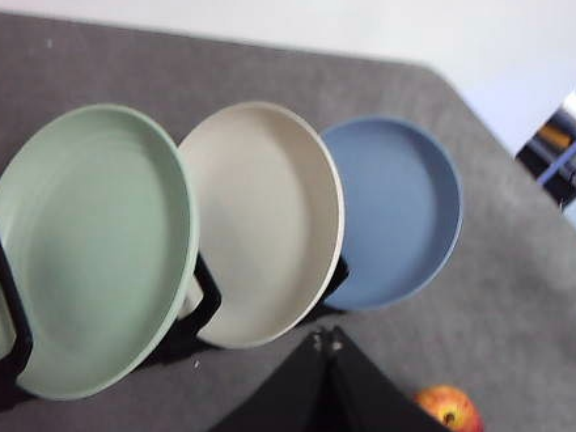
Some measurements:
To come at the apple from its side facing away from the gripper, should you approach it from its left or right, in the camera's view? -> right
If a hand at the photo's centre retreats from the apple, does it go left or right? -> left
